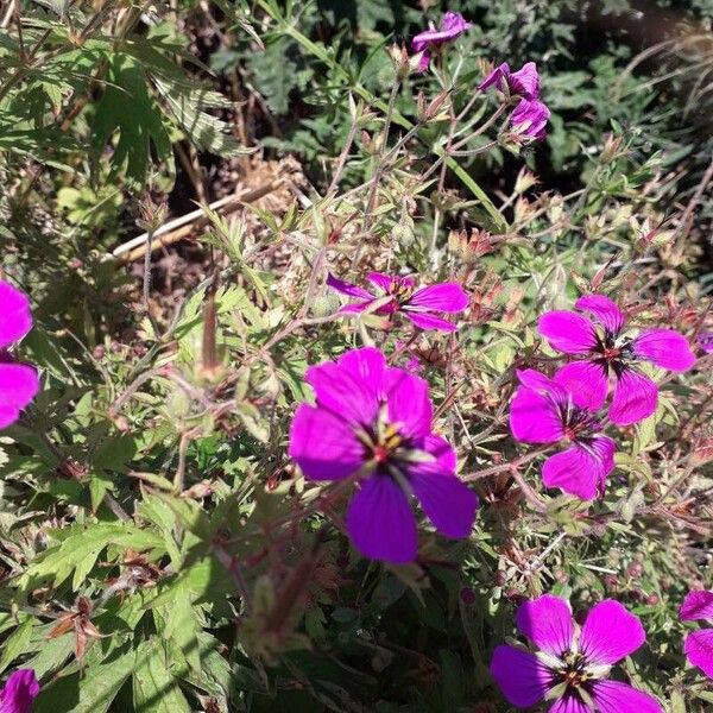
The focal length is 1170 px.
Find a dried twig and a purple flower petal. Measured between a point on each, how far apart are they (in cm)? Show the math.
Dried twig: at (189, 224), depth: about 33.3 cm
Purple flower petal: at (443, 491), depth: about 18.1 cm
Gap in the image plane: about 8.5 cm
Depth gap = 33.3 - 18.1 = 15.2 cm
Distance = sqrt(gap in the image plane^2 + depth gap^2) = sqrt(8.5^2 + 15.2^2) = 17.4 cm
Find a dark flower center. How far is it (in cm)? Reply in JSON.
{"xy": [612, 351], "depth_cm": 22.6}
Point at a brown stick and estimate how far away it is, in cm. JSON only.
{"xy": [201, 221], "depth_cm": 33.3}
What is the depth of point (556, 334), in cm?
22.0
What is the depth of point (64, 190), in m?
0.329
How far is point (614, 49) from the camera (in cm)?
39.7
